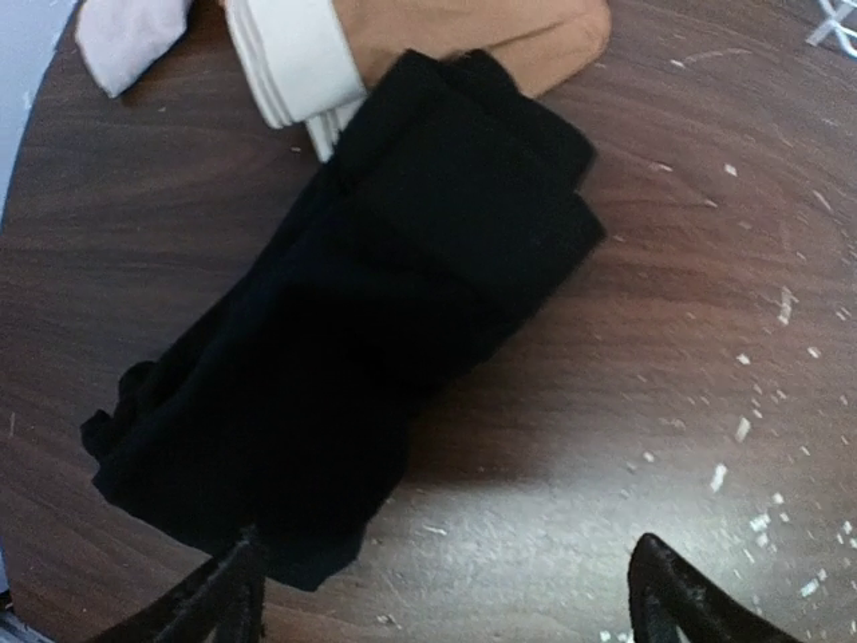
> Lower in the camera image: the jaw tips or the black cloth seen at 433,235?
The jaw tips.
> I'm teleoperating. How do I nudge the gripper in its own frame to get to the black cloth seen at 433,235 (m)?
0.004 metres to the left / 0.062 metres up / 0.049 metres forward.
